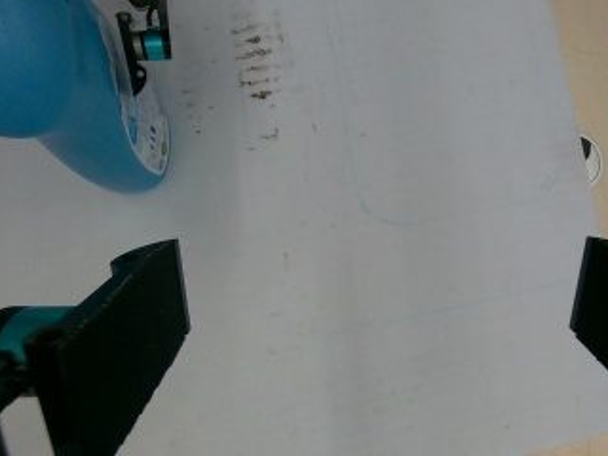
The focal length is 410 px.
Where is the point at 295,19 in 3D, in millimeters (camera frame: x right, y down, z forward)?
(-7, -168, 334)

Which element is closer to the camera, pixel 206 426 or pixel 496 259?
pixel 206 426

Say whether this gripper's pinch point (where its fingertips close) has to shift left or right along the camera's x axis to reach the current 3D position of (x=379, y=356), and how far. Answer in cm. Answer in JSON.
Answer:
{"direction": "right", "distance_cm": 4.1}

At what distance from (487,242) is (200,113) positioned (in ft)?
0.821

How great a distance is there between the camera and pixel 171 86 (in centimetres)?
32.3

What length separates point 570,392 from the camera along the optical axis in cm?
32.1

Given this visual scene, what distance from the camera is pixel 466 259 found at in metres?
0.326

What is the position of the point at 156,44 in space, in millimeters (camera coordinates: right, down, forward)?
(-75, -95, 218)

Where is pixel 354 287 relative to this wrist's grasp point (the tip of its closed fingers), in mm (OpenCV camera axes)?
(22, 40, 206)

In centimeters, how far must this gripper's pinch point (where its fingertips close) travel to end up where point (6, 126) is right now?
15.1

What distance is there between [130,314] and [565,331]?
359mm

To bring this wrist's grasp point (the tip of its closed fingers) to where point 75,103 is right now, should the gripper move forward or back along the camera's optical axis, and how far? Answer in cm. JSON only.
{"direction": "forward", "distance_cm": 6.8}

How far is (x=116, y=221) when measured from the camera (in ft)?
1.019

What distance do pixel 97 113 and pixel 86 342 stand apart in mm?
166

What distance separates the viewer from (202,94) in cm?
32.3

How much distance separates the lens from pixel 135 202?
0.313 meters

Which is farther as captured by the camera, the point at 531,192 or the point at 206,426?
the point at 531,192

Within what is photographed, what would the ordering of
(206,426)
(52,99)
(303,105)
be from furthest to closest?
(303,105) → (206,426) → (52,99)

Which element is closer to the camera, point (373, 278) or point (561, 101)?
point (373, 278)

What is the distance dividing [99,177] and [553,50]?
14.94 inches

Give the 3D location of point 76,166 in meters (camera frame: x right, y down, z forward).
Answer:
(-0.125, -0.034, 0.236)

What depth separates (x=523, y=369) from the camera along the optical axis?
320 millimetres

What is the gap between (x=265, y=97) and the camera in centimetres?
32.6

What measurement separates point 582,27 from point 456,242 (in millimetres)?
253

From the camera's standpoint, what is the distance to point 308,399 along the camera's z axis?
0.307 m

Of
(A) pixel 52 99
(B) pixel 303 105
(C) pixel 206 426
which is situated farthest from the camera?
(B) pixel 303 105

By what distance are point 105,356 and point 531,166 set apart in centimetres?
36.0
